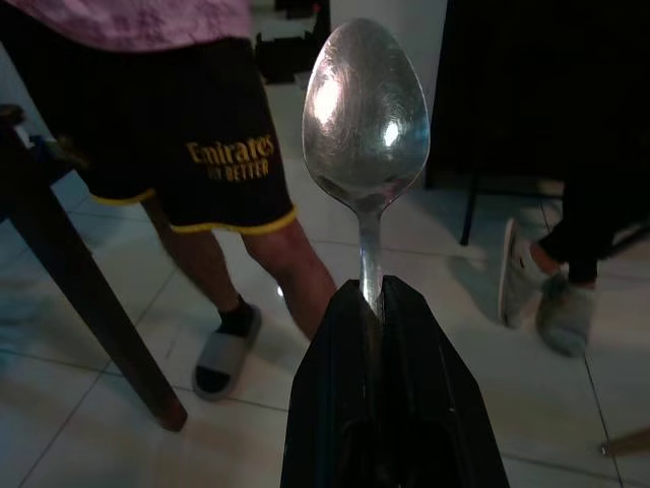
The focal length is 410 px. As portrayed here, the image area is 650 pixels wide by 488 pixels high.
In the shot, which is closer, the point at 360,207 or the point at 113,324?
the point at 360,207

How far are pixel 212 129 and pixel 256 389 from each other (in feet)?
2.092

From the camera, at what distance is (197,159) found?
0.527m

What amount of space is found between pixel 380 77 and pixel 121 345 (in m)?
0.733

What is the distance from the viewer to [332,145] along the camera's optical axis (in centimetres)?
12.5

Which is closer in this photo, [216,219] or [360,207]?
[360,207]

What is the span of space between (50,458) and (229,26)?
3.029 ft

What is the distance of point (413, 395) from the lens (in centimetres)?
6.8

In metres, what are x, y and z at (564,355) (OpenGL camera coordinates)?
(0.564, -0.272, -0.960)

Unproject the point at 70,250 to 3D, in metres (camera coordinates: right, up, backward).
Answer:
(-0.357, -0.016, -0.582)

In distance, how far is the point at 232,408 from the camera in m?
0.902

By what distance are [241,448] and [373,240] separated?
33.64 inches

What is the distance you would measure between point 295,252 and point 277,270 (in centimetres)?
4.4

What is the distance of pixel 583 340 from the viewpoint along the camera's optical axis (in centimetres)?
94.5

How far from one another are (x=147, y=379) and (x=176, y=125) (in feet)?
1.669

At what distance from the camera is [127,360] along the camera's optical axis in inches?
28.84

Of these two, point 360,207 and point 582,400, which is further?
point 582,400

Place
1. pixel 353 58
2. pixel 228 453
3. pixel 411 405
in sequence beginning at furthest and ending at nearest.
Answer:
pixel 228 453, pixel 353 58, pixel 411 405

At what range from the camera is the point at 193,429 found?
0.875 metres

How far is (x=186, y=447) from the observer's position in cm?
84.9

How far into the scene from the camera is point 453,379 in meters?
0.072

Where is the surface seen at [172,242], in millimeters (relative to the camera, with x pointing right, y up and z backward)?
(-292, -6, -798)

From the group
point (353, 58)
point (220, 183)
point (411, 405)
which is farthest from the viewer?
point (220, 183)
